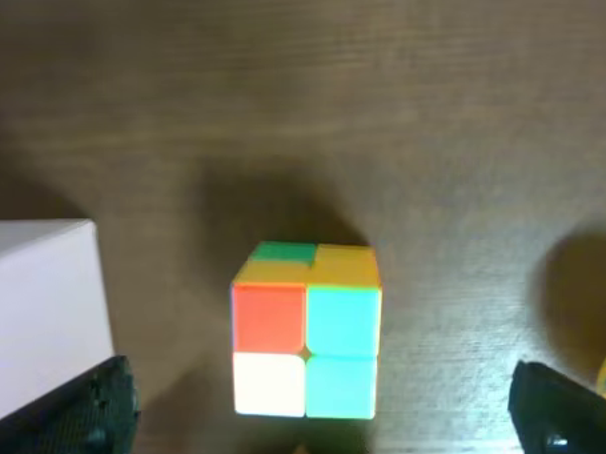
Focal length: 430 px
| camera range to the spot at (318,153) | 18.0 cm |
| the spot at (470,73) depth | 16.8 cm |
| measured depth of the spot at (7,421) | 6.6 cm |
| the spot at (184,28) camera range | 17.4 cm |
| the spot at (448,41) compared to the spot at (95,228), nearer | the spot at (448,41) |
